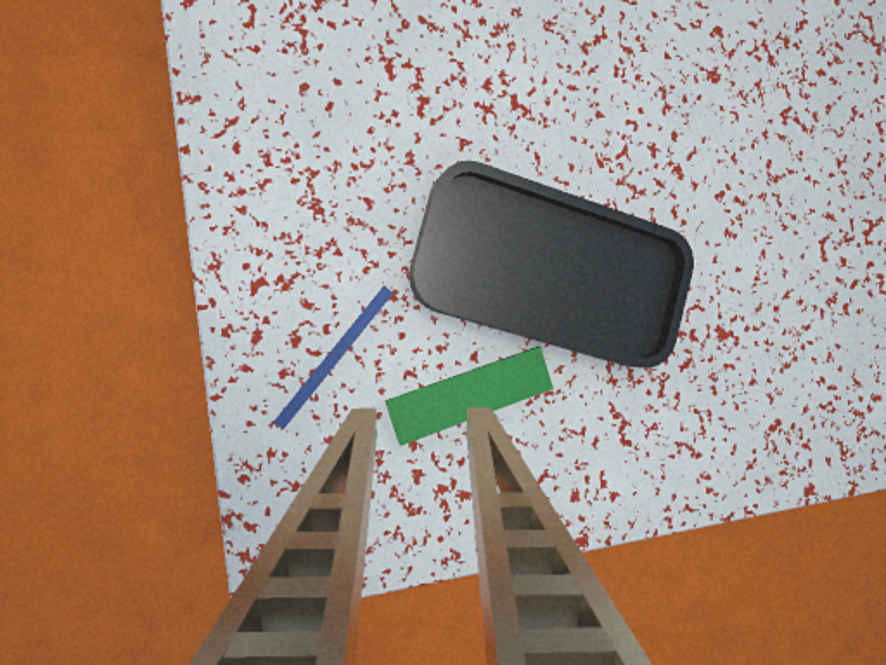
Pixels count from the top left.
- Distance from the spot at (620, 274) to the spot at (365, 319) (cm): 20.7 cm
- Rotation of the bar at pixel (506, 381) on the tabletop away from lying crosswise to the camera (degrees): 18 degrees
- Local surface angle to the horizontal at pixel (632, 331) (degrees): 0 degrees
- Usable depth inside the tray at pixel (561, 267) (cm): 1.2 cm
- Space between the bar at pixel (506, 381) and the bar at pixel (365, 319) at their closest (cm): 4.5 cm
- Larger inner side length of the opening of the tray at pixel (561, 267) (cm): 20.3 cm
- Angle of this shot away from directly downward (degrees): 13 degrees
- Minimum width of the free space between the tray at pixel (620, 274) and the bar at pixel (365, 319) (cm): 1.4 cm
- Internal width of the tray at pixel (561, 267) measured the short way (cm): 9.7 cm
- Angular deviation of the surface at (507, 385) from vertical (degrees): 90 degrees
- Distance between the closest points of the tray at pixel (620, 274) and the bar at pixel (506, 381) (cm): 0.4 cm
